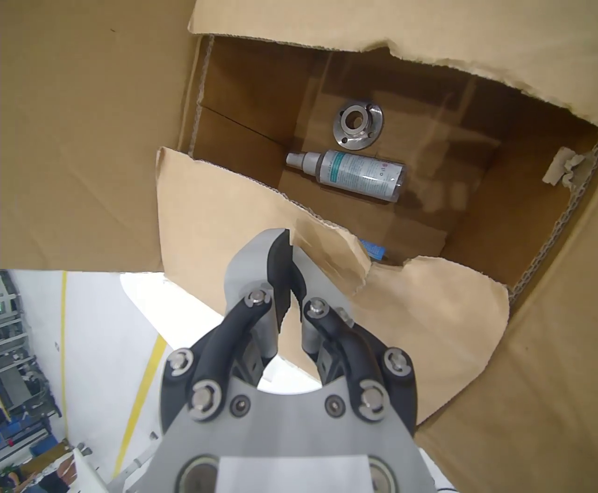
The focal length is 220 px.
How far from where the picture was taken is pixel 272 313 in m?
0.088

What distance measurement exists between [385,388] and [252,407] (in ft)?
0.131

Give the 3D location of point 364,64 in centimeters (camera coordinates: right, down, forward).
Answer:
(8.3, -20.6, 24.1)

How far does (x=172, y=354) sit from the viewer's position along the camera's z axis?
7.3cm

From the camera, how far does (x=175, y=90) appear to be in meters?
0.155

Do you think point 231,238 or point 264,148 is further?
point 264,148

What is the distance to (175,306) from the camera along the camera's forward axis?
0.466 m

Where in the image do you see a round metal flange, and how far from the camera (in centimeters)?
[356,125], 25.3 centimeters

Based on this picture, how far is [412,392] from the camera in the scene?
2.57 inches

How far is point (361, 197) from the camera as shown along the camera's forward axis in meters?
0.267

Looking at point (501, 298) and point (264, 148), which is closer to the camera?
point (501, 298)

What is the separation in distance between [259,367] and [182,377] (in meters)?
0.034

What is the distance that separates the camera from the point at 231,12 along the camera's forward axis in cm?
13.0

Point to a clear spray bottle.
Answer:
(355, 175)

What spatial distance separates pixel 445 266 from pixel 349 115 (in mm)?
210

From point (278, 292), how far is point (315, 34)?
5.25 inches

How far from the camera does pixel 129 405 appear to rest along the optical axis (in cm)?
198.7

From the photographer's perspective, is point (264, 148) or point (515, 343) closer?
point (515, 343)

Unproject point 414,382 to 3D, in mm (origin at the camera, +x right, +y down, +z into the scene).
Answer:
(39, 42, 68)
